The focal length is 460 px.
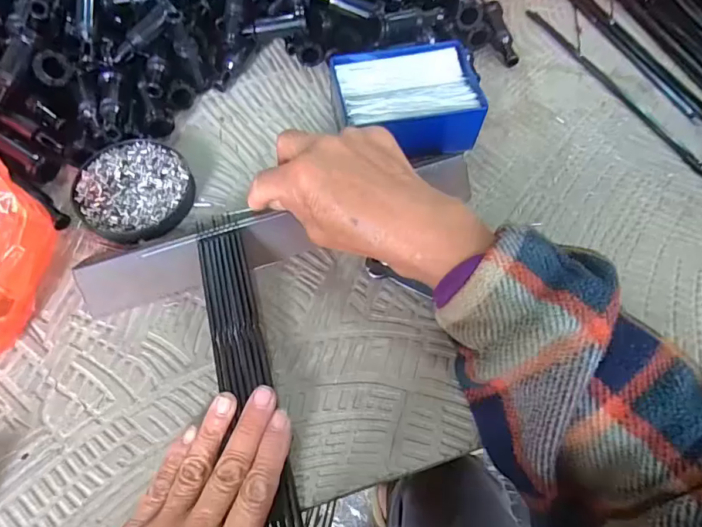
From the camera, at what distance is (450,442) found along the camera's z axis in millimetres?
274

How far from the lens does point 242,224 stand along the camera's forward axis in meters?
0.313

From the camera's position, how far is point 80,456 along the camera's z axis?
269 millimetres

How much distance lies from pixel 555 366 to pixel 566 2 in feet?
1.385

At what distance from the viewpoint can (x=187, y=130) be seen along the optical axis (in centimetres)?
38.6

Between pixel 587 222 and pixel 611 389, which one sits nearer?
pixel 611 389

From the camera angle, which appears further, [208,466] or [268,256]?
[268,256]

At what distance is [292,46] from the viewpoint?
0.421 meters

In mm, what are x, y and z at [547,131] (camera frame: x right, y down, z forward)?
(168, -113, 393)

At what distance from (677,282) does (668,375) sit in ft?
0.446

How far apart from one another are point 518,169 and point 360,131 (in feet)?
0.545

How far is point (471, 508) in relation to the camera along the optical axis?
1.406ft

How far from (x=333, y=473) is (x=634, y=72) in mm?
440

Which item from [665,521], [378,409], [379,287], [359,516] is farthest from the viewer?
[359,516]

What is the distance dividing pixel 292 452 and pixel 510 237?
0.174 m

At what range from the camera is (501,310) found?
0.233 m

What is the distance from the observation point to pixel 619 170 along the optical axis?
37.4 cm

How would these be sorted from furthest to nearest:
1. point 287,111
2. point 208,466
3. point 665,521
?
point 287,111, point 208,466, point 665,521

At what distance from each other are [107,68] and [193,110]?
0.069 metres

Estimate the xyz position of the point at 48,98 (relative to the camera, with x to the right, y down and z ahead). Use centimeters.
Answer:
(-23.3, -12.7, 35.4)

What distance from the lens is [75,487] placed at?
0.262m

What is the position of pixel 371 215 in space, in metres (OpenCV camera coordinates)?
(0.011, -0.026, 0.245)

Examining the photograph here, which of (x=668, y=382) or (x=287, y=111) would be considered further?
(x=287, y=111)
